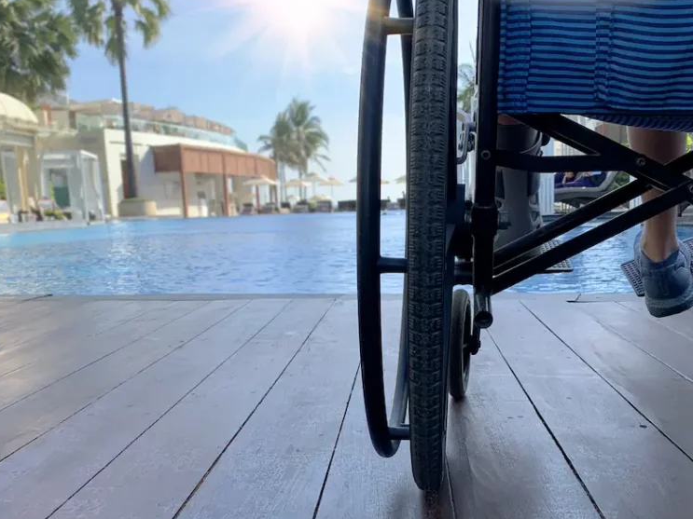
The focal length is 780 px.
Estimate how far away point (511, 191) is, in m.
1.395
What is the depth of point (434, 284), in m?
0.862
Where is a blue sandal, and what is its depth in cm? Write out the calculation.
Location: (666, 281)
Endpoints: (639, 234), (681, 311)
Size in pixels = √((681 - 639)² + (311 - 234)²) = 88 px
Physical size ≈ 14.4 cm
Depth = focal length × physical size / size in pixels = 780 × 14.4 / 88 = 127.6 cm
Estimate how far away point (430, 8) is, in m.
0.856
